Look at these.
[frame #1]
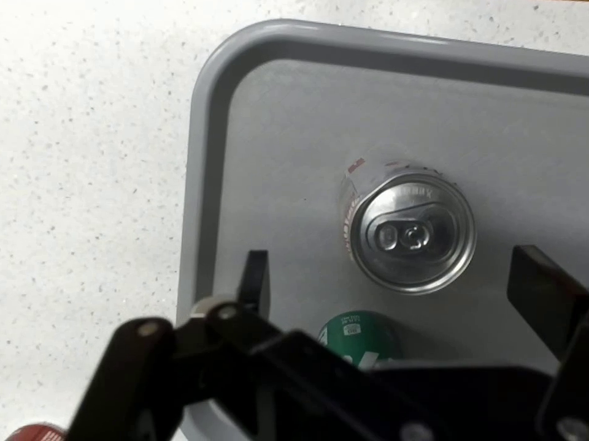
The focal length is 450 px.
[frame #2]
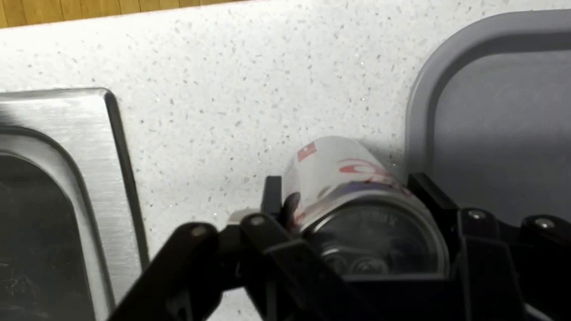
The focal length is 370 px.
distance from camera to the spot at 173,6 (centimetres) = 104.8
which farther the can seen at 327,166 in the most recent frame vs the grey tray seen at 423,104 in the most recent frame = grey tray
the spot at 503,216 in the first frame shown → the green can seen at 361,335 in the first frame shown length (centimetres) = 12.2
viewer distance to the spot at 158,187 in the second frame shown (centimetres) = 24.5
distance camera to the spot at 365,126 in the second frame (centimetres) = 23.0
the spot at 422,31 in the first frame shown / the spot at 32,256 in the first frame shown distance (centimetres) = 30.0
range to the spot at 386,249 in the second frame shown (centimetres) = 13.4
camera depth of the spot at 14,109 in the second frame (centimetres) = 23.7
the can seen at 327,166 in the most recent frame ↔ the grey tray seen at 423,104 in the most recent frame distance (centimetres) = 8.2
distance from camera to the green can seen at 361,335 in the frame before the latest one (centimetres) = 26.6
